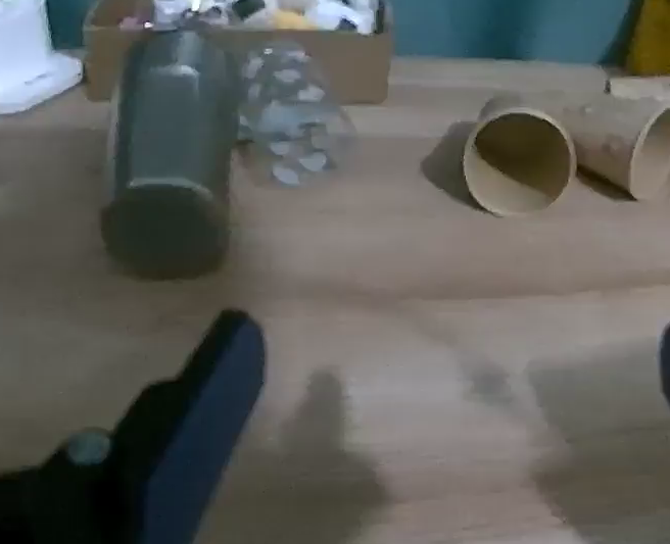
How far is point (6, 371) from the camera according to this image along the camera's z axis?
28.1 cm

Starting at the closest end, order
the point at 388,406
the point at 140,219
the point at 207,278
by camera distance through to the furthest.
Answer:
the point at 388,406
the point at 140,219
the point at 207,278

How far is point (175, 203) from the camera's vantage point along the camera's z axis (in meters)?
0.301

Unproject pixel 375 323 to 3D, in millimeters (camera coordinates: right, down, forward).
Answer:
(20, 26, 319)

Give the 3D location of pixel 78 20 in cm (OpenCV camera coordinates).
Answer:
(-25.4, -22.3, 52.8)

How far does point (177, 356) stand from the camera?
0.297m

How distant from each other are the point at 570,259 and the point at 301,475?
0.684ft

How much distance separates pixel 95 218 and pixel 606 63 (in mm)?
530

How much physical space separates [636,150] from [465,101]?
0.610 feet

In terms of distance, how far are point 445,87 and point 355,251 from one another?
256 mm

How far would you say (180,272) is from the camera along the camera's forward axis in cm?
33.3

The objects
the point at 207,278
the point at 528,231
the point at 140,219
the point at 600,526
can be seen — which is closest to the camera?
the point at 600,526

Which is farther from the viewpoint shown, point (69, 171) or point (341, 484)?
point (69, 171)

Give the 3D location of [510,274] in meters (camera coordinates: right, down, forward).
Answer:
(0.099, 0.002, 0.348)

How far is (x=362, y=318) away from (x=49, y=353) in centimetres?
16.2

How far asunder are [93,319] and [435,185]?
23.8 centimetres

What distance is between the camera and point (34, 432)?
0.841 ft

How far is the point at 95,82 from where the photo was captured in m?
0.480

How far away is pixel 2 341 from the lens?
294mm

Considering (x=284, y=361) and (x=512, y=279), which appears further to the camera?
(x=512, y=279)

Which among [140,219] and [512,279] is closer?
[140,219]

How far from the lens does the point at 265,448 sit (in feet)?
0.855

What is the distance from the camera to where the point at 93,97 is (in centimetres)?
48.9
